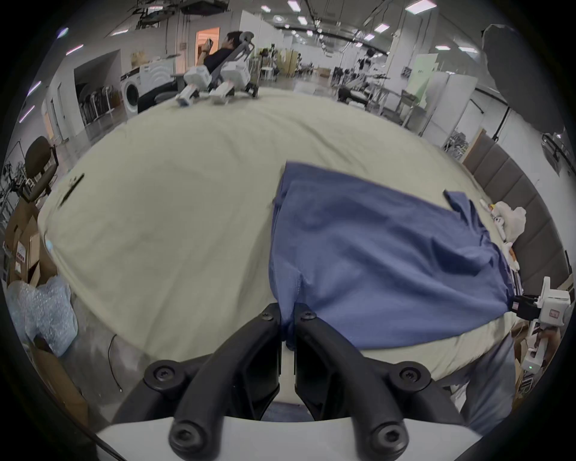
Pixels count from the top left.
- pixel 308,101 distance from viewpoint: 59.2 centimetres
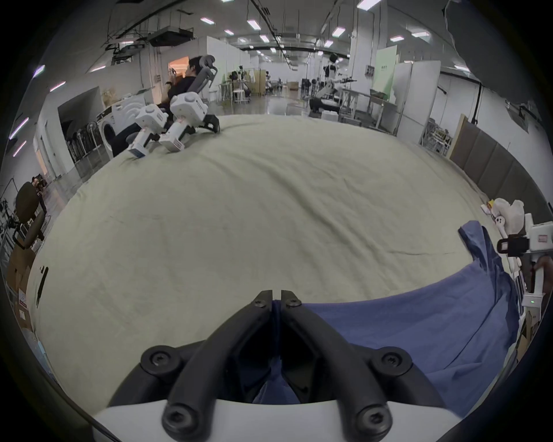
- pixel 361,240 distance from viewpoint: 20.6 centimetres
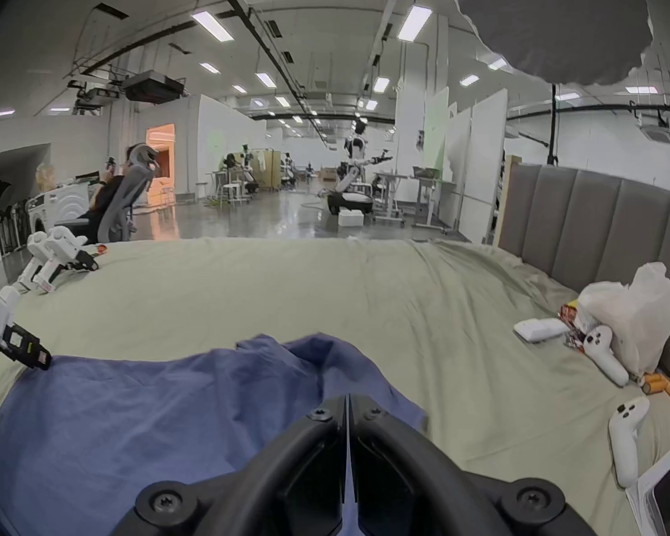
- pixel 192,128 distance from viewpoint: 531.7 centimetres
